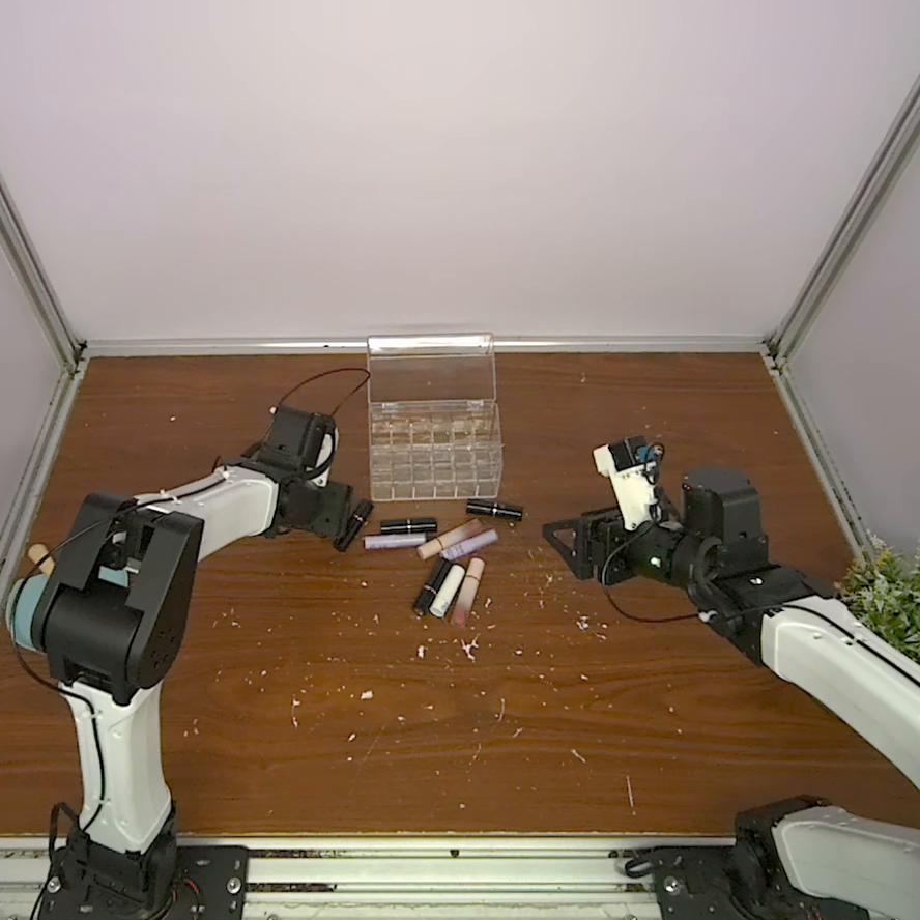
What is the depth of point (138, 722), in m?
0.586
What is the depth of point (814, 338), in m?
1.207
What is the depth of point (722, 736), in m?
0.844
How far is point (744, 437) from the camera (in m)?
1.134
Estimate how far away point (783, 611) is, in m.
0.592
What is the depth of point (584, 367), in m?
1.219
